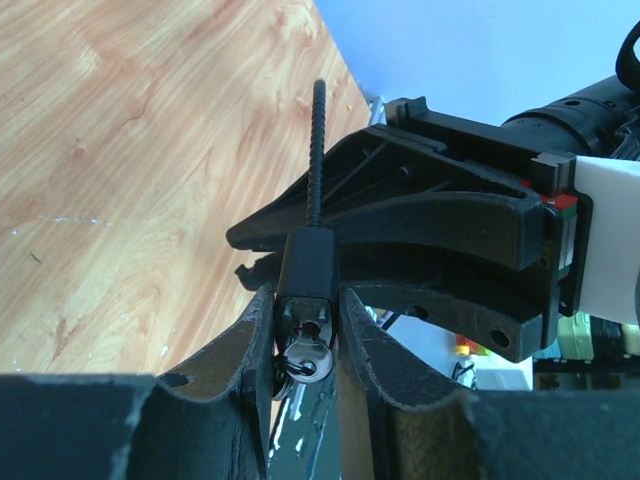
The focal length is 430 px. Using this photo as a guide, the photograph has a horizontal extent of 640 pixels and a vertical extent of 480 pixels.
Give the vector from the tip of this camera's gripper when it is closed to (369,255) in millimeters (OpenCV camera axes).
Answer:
(25, -12, 32)

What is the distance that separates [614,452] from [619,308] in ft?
0.43

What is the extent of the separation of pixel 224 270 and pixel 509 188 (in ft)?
0.87

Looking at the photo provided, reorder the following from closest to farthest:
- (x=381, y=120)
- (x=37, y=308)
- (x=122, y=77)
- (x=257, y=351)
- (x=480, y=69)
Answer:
(x=257, y=351)
(x=37, y=308)
(x=122, y=77)
(x=480, y=69)
(x=381, y=120)

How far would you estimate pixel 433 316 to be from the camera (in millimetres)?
172

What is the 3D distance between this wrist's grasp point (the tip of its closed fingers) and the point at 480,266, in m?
0.07

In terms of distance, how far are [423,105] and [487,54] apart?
0.51 m

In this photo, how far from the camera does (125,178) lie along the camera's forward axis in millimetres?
293

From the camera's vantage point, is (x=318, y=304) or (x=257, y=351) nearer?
(x=257, y=351)

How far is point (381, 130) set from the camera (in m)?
0.19

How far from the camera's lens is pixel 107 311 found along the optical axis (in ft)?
0.88

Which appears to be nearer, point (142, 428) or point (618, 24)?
point (142, 428)

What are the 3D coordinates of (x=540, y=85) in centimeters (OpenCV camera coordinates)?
(31.8, -22.3, 62.9)

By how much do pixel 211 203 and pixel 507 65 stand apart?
493mm

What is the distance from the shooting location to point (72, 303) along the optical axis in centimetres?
25.0

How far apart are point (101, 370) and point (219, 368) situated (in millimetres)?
220

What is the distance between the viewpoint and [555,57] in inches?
23.39

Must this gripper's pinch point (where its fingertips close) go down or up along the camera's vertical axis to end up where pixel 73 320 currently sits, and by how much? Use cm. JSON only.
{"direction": "down", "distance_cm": 2.8}

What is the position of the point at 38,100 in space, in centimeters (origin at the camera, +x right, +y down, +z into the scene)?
(-16.6, -8.2, 25.0)

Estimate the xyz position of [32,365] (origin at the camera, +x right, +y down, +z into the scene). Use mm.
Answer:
(-155, 68, 227)

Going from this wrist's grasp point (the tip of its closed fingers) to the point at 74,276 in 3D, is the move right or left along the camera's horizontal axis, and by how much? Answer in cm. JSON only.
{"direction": "left", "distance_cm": 14.2}

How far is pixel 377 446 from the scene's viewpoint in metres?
0.06

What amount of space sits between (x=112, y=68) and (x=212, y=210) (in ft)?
0.41

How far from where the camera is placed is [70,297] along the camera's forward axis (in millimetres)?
250

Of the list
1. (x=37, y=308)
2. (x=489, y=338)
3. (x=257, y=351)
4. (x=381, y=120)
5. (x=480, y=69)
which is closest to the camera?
(x=257, y=351)

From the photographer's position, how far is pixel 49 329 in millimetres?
237

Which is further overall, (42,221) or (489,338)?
(42,221)
